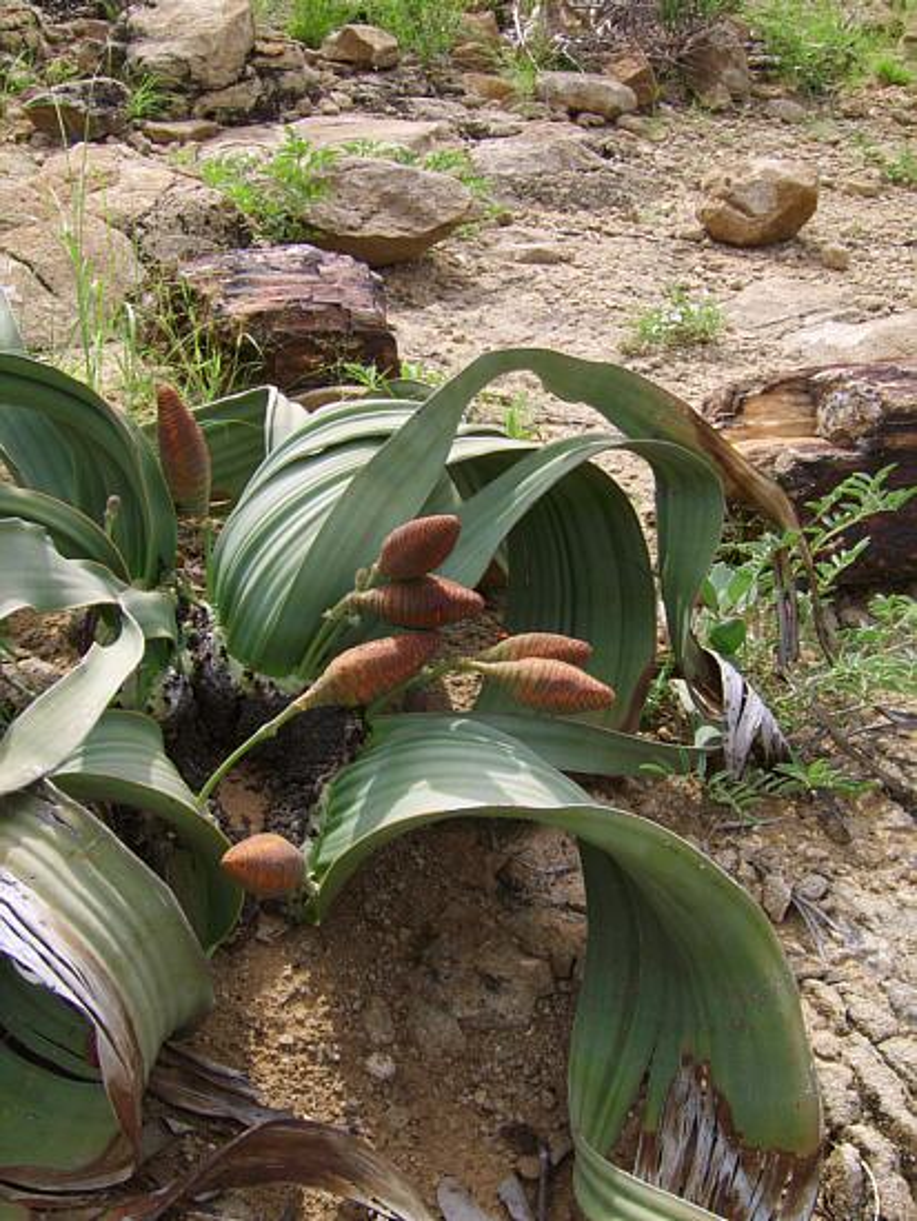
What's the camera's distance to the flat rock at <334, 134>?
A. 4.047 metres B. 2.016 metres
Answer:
A
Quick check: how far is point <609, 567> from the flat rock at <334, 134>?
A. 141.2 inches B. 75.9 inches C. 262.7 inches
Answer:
B
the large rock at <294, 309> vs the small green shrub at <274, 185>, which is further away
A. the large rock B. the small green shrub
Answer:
B
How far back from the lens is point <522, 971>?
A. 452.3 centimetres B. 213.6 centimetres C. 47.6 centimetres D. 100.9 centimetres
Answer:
B
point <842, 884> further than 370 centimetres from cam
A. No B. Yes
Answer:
A
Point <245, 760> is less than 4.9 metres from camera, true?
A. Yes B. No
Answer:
A
